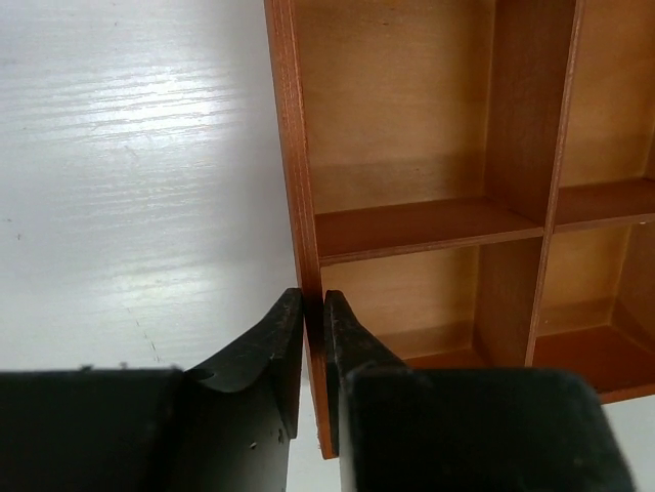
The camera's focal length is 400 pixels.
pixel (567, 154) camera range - 17.9 centimeters
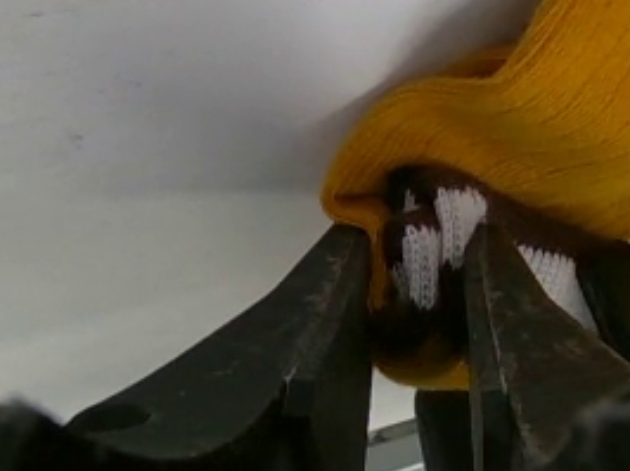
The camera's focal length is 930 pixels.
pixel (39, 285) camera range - 15.6 centimeters
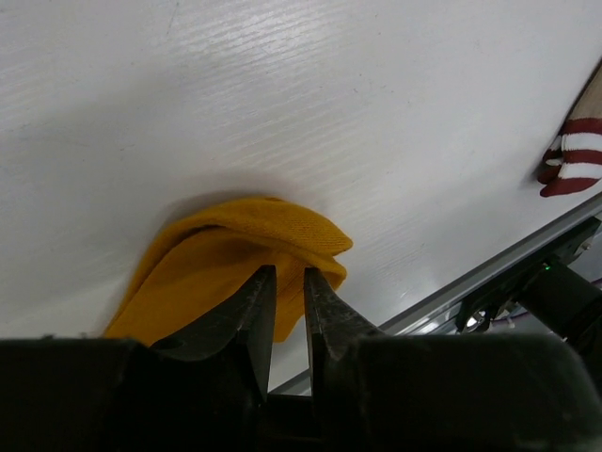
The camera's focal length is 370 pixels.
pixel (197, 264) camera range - 15.8 centimeters
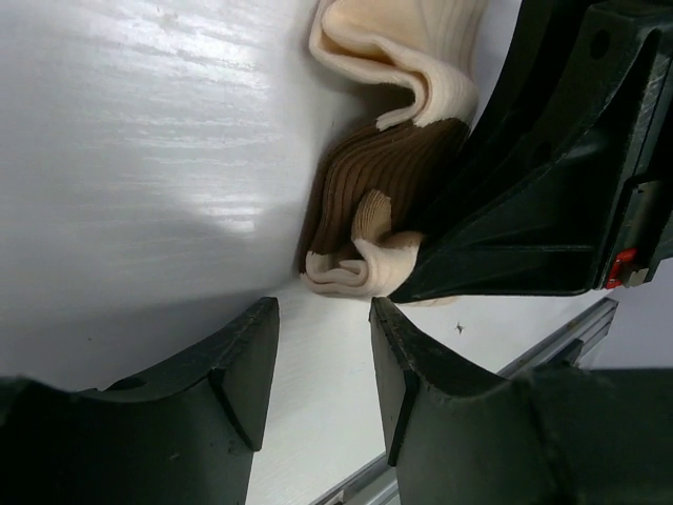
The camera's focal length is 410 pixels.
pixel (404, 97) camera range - 16.6 centimeters
